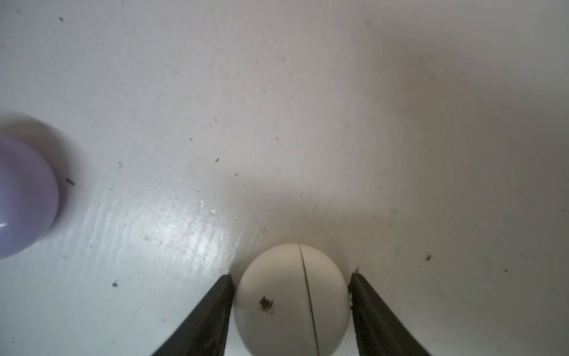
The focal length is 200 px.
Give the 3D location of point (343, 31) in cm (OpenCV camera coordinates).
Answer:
(2.4, -6.1, 9.3)

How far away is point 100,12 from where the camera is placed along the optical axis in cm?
8.5

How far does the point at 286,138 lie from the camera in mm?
94

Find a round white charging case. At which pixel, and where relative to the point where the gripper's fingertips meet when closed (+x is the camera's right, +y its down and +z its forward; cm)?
[292, 308], offset (0.2, 0.0, -1.5)

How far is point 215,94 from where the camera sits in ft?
0.295

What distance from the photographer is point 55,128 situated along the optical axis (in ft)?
0.284

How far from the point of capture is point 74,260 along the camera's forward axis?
9.1 centimetres

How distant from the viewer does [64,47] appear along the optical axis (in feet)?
0.279

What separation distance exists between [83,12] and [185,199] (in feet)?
0.278

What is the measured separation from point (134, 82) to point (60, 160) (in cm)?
4.5

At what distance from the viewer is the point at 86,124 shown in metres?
0.087

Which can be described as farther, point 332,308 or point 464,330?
point 464,330

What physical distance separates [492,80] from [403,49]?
48mm

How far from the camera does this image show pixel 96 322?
93 millimetres

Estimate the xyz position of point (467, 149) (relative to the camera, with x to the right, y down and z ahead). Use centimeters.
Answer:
(8.7, -1.1, 10.0)

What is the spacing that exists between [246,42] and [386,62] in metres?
0.066
